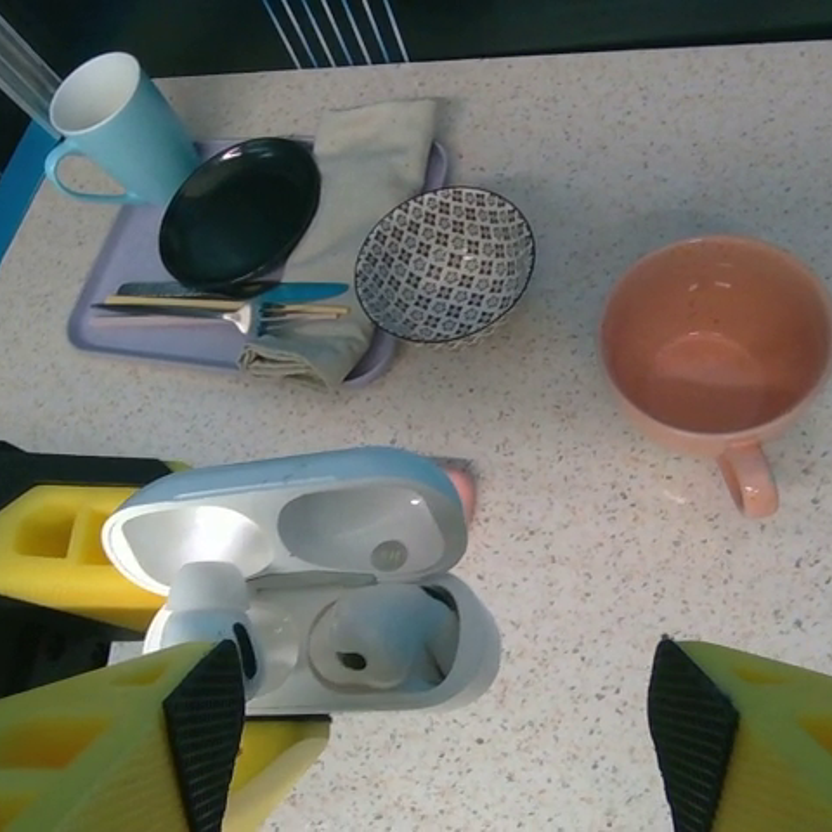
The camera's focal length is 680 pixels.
[request] To move the salmon-pink cup away from the middle of the image, do I slide it right or left?
[reply] right
[request] To slide the salmon-pink cup to the horizontal centre of the photo, which way should it move, left or right?
[reply] left
[request] From the camera's viewpoint, should the light-blue mug be moved left or right to close the sideways gap to the lid?
[reply] right
